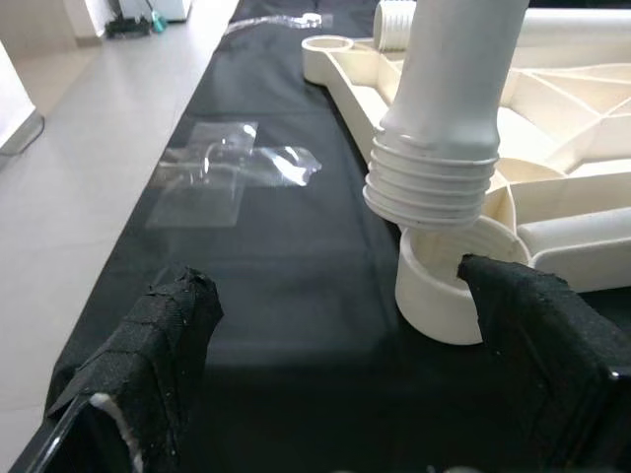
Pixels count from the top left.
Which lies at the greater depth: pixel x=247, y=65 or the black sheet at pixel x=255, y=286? Pixel x=247, y=65.
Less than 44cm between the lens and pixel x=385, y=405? Yep.
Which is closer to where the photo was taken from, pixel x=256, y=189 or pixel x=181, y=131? Pixel x=256, y=189.
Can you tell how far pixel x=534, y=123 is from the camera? 34.3cm.
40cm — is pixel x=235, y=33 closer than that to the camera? Nope.
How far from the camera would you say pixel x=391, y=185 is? 15.7cm.
